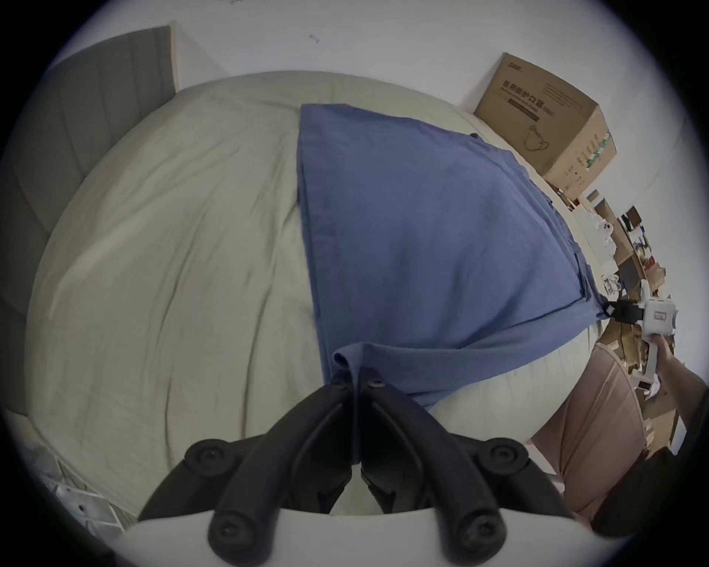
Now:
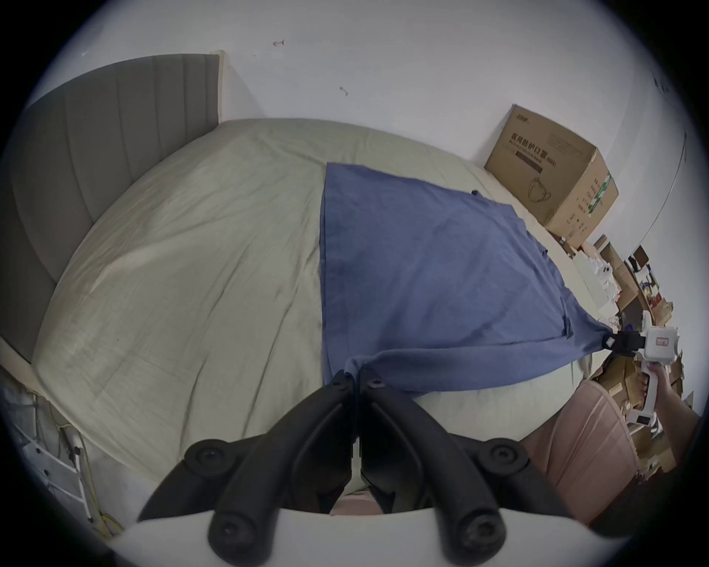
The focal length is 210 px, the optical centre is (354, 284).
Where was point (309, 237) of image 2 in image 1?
[285, 191]
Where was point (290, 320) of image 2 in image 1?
[271, 315]
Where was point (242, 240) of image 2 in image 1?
[197, 210]
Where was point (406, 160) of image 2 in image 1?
[392, 101]
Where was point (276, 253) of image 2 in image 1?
[241, 218]
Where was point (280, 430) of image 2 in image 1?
on the gripper
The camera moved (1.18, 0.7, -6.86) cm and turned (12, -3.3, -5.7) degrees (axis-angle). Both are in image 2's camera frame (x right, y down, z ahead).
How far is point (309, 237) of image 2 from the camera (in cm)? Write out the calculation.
Same point in image 1: (285, 191)
Lens distortion: too large to triangulate
Depth ≈ 27.0 cm
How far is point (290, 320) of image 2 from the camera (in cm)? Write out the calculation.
Same point in image 1: (271, 315)
Lens distortion: small
Corrected for the turn = (271, 315) rotated by (-12, 3.3, 5.7) degrees = (276, 353)
Disparity in y = 353 - 320 = 33 px
Pixels from centre = 353 - 284 = 69 px
Depth = (focal length * move down - pixels from centre * move ahead) / disparity = (210 * 0.7 - 69 * (-6.86)) / 33 = (147 - (-473.34)) / 33 = 620.34 / 33 = 18.8 cm
